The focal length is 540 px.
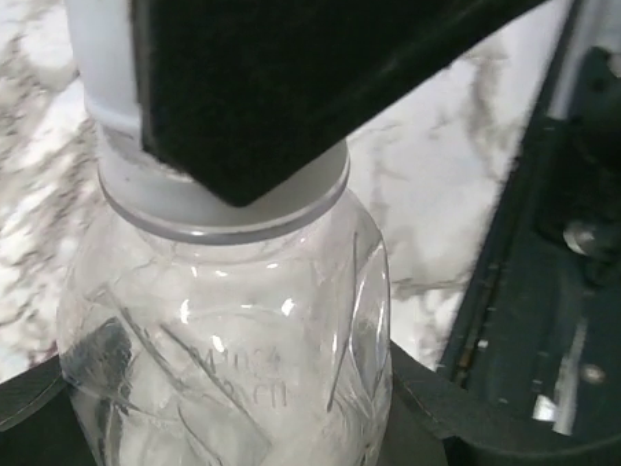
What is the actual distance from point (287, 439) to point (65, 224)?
28.9 centimetres

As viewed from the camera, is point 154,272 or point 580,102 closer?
point 154,272

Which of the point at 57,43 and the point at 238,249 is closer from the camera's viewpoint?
the point at 238,249

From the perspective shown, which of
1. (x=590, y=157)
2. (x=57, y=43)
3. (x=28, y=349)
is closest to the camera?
(x=28, y=349)

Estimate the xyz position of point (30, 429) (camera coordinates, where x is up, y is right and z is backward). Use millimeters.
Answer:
(-31, -44, -79)

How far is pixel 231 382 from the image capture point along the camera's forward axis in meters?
0.074

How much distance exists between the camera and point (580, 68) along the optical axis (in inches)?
18.97

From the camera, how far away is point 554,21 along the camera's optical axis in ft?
1.652

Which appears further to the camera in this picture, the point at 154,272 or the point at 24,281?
the point at 24,281

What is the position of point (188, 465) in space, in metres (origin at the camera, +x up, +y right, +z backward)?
(-0.036, -0.019, -0.080)

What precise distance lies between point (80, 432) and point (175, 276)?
0.159ft

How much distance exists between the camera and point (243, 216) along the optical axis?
0.070m

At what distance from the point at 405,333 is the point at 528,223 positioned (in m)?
0.132

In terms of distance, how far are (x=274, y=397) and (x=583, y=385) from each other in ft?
1.142

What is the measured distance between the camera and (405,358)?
4.47 inches

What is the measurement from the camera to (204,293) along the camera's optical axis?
0.074 metres

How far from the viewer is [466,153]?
0.420 metres

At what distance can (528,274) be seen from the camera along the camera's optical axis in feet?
1.270

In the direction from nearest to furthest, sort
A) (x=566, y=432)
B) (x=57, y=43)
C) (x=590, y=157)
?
(x=566, y=432) < (x=57, y=43) < (x=590, y=157)

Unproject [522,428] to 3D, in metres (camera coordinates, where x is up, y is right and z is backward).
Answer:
(-0.028, 0.030, -0.078)

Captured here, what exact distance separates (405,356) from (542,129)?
38.3 centimetres

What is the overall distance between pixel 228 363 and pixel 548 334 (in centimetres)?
34.7

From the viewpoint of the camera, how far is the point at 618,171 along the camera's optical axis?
42.3cm
